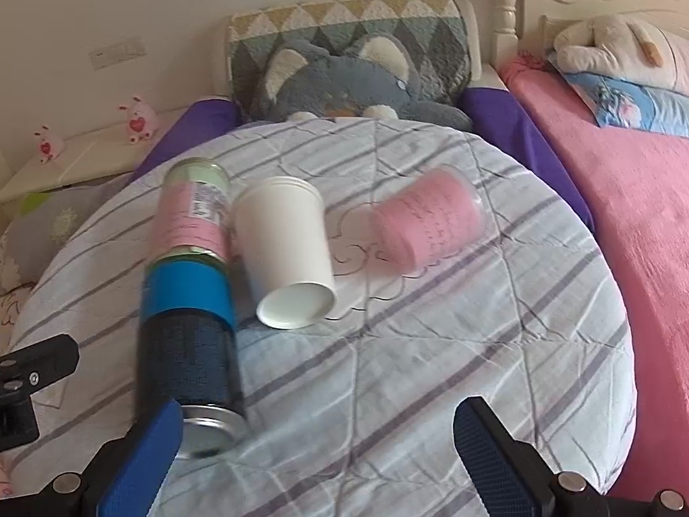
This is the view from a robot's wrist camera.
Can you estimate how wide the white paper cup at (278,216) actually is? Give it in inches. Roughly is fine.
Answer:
Width-wise, the white paper cup at (278,216) comes in at 2 inches.
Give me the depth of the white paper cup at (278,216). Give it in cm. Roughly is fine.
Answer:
The white paper cup at (278,216) has a depth from the camera of 27 centimeters.
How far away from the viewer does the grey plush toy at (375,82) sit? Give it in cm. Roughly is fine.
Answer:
Seen from the camera, the grey plush toy at (375,82) lies at a depth of 86 centimeters.
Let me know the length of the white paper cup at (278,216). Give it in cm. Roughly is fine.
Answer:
The actual length of the white paper cup at (278,216) is close to 11 centimeters.
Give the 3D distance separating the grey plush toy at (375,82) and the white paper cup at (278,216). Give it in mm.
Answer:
The actual distance between the grey plush toy at (375,82) and the white paper cup at (278,216) is close to 764 millimeters.
